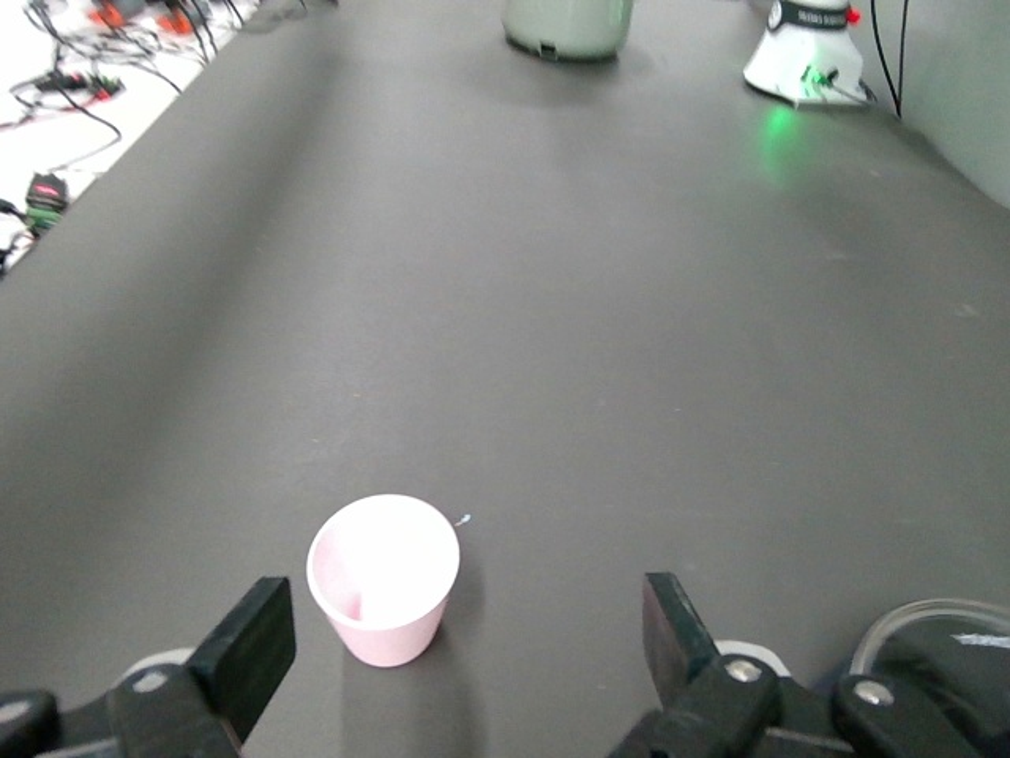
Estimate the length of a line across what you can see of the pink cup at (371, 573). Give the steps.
True size ≈ 7.6 cm
Edge pixels: (309, 552), (447, 600)
Apparent size = √((447 − 309)² + (600 − 552)²) = 146 px
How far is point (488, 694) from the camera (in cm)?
34.9
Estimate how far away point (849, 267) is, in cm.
71.6
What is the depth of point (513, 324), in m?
0.58
